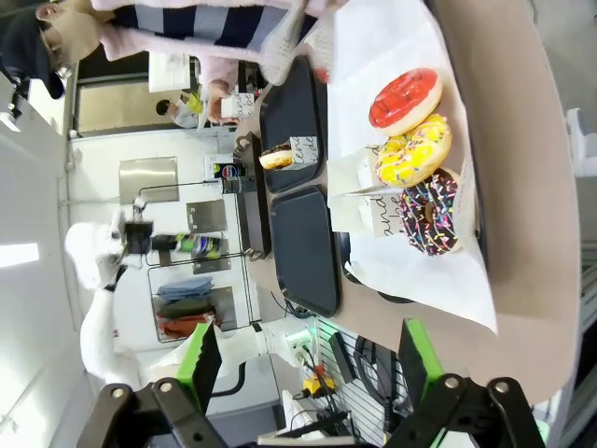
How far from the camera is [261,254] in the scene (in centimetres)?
105.3

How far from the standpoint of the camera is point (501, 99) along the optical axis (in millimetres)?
271

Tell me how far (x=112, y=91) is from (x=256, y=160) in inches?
97.14

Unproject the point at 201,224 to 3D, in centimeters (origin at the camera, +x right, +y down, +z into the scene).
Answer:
(-81.2, -5.2, 274.3)

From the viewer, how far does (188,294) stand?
2729 mm

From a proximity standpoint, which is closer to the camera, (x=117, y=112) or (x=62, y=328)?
(x=62, y=328)

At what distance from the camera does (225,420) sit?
232.7 cm

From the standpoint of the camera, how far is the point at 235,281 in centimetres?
287.3

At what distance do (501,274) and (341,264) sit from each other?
0.33 m

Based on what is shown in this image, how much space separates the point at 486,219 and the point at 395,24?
268 mm

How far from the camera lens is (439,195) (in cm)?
31.4

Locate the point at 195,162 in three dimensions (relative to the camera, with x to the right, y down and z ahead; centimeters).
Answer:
(-87.5, -57.1, 272.1)

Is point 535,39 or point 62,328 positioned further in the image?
point 62,328

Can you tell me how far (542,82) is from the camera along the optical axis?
0.22m

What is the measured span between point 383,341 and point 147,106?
296.1 cm

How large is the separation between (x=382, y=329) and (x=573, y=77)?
664mm

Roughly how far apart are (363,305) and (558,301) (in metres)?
0.35

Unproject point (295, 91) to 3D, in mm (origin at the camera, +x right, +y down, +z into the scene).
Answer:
(-9, -302, 689)

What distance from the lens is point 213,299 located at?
2794 millimetres

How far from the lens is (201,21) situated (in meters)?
0.61

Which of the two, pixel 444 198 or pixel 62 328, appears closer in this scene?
pixel 444 198

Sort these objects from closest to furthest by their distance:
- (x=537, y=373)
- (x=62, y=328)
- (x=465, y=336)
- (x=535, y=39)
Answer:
(x=535, y=39) < (x=537, y=373) < (x=465, y=336) < (x=62, y=328)

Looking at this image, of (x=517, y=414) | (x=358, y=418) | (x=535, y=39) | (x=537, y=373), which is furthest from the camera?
(x=358, y=418)
